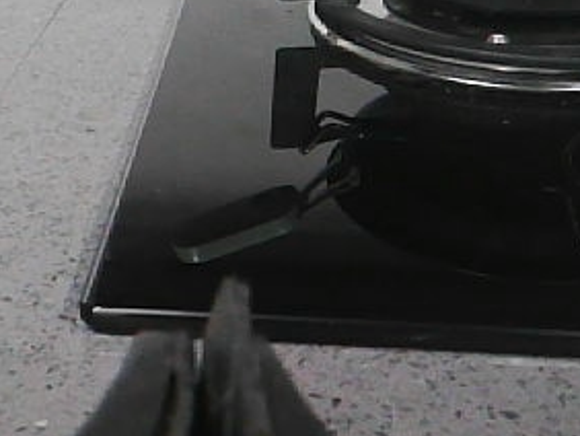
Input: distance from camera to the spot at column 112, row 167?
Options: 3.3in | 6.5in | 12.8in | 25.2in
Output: 12.8in
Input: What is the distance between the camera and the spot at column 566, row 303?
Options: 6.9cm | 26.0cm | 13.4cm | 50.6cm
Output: 26.0cm
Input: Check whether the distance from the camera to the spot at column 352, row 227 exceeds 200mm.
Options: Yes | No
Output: Yes
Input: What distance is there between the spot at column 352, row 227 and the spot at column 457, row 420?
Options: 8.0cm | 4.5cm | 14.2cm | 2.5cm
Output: 8.0cm
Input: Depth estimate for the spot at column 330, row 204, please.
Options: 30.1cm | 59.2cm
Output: 30.1cm
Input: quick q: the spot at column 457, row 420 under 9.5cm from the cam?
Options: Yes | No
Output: No
